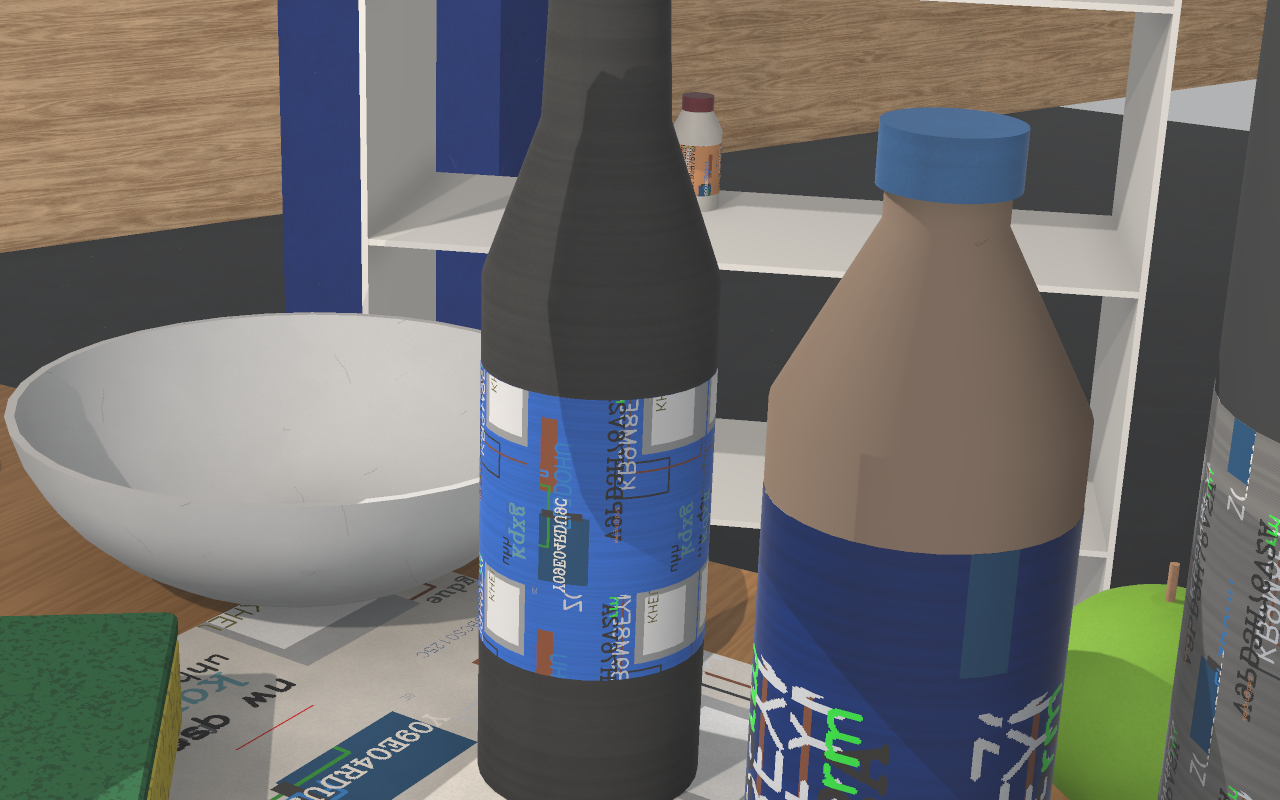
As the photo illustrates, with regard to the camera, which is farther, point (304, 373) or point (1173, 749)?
point (304, 373)

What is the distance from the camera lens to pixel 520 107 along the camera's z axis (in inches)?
104.81

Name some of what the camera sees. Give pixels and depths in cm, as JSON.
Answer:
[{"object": "bowl", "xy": [266, 444], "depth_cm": 72.6}]

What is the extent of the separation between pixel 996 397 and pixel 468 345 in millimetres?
358

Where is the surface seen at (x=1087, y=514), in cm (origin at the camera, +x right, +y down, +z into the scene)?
(40.5, 10.4, 183.2)

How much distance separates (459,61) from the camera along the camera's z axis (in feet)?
8.616

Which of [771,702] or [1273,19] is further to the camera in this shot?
[771,702]

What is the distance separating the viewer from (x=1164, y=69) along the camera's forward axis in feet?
5.328

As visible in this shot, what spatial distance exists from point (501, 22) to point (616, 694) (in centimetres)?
214.9

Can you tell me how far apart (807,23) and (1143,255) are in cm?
275.8

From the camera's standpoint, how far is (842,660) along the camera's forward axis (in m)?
0.413

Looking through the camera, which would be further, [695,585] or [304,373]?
[304,373]

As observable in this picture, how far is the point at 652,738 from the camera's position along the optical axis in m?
0.522

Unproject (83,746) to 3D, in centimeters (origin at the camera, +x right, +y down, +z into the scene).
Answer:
(-13.3, 8.3, 48.4)

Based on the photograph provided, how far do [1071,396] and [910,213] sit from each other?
0.164 feet

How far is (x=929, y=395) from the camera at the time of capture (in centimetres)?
39.5

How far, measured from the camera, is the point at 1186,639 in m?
0.396

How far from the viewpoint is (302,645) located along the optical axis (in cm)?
61.2
